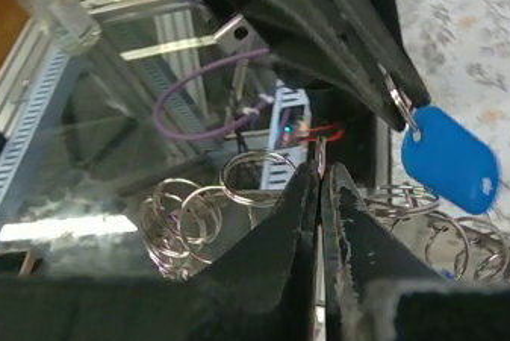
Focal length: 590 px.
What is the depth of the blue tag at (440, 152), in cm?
16.0
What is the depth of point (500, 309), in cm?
3.3
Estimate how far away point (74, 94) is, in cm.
79.7
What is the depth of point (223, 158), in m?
0.646
